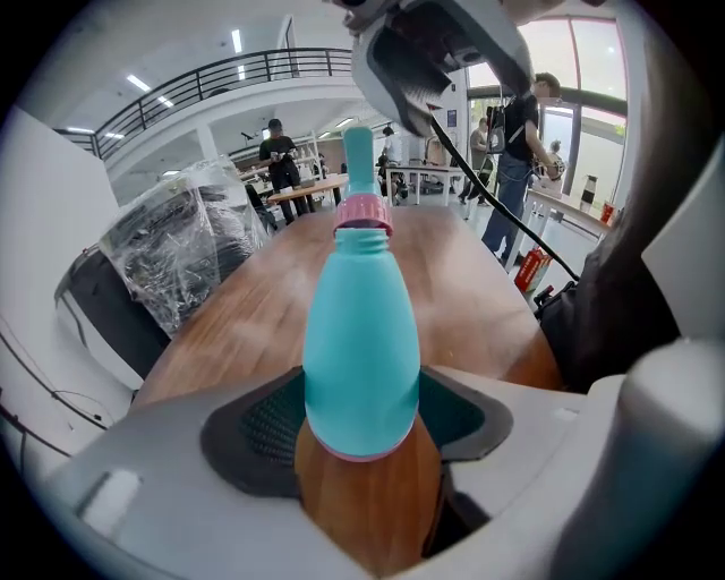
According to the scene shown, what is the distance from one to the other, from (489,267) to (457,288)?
0.099 m

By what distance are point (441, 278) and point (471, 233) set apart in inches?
8.66

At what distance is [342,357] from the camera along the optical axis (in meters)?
0.072

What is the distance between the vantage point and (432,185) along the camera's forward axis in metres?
3.814

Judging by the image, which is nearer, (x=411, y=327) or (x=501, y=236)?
(x=411, y=327)

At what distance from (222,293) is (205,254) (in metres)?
0.177

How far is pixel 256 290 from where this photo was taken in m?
0.298

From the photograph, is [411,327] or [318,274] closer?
[411,327]

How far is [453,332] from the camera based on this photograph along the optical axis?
18.4 cm

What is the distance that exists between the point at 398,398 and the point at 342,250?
0.076 meters

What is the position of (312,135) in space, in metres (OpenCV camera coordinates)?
(-1.238, -3.777, 3.358)

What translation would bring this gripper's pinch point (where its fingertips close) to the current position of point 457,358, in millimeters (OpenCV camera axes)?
(93, 23, 50)

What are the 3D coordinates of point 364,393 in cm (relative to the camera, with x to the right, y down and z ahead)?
(0.1, 5.0, 7.1)

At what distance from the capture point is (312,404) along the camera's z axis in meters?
0.081

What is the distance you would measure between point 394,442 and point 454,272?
0.855ft

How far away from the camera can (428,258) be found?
307 mm

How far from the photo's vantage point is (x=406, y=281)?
26.5cm

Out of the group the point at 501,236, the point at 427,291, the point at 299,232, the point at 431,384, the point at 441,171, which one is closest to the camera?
the point at 431,384

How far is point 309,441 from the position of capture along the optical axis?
4.52 inches

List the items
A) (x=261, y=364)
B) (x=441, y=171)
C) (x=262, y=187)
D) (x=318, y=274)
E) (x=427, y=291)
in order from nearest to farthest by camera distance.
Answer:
(x=261, y=364)
(x=427, y=291)
(x=318, y=274)
(x=441, y=171)
(x=262, y=187)

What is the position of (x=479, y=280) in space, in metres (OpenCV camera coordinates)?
(0.192, -0.010, 0.246)

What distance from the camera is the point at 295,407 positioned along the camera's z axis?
0.072m

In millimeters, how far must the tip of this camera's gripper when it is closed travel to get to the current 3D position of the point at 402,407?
37

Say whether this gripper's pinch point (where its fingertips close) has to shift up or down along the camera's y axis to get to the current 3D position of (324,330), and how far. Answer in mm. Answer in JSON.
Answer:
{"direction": "up", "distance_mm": 33}

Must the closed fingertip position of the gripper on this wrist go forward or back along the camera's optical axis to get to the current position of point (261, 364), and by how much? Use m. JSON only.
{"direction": "forward", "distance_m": 0.070}

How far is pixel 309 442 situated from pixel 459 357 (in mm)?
166

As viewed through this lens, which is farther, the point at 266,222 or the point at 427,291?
the point at 266,222
